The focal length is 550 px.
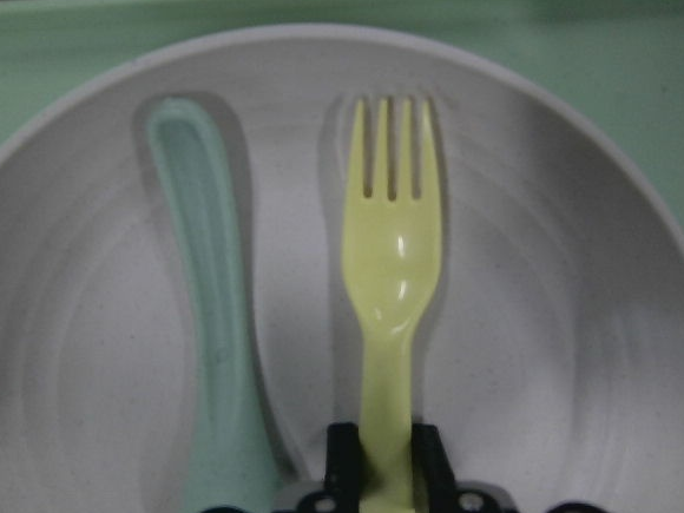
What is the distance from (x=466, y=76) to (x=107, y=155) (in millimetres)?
88

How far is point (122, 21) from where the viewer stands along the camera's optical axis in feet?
0.45

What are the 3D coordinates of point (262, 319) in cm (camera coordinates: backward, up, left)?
(-14.9, -1.7, 2.2)

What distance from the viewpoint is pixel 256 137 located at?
0.14m

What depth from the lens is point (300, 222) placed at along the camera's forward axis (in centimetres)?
14.6

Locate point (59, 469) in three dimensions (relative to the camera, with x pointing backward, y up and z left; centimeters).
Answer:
(-15.2, -6.0, 7.9)

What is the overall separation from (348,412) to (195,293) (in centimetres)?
5.4

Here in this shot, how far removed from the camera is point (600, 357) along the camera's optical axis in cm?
14.8

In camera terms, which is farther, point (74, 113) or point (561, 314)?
point (561, 314)

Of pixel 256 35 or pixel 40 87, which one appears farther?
pixel 40 87

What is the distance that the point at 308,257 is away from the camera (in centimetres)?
14.7

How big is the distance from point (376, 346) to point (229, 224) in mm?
50

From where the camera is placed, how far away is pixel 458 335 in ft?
0.50

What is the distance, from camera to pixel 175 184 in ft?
0.46

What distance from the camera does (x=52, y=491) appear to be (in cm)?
15.2

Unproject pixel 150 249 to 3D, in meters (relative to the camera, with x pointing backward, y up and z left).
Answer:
(-0.145, 0.002, 0.051)

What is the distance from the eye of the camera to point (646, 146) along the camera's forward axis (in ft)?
0.48

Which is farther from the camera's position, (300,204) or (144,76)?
(300,204)

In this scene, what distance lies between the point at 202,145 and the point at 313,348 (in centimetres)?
6.1

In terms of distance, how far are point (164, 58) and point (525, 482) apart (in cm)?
14.8

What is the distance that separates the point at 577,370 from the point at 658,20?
94mm
